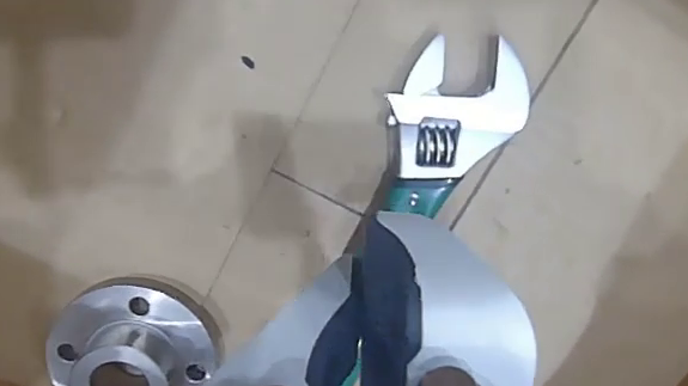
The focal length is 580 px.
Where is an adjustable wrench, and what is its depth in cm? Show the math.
Pixel: (450, 114)
Endpoints: (403, 86), (480, 162)
Apparent size = sqrt((480 - 403)**2 + (162 - 86)**2) = 108 px
Physical size ~ 3.4 cm
Distance from the camera = focal length * physical size / apparent size = 580 * 3.4 / 108 = 18.3 cm
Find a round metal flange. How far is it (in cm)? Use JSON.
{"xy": [128, 354], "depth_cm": 18.8}
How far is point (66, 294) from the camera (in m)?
0.198
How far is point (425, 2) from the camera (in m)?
0.174
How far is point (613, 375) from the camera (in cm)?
22.4
